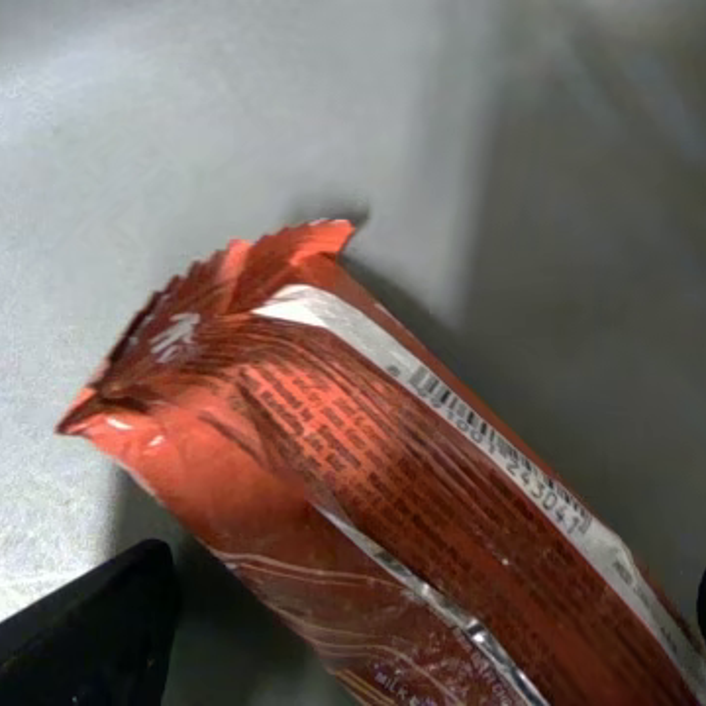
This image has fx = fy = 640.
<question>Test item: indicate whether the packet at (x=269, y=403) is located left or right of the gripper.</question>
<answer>Left</answer>
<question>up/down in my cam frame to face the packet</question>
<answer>Up</answer>
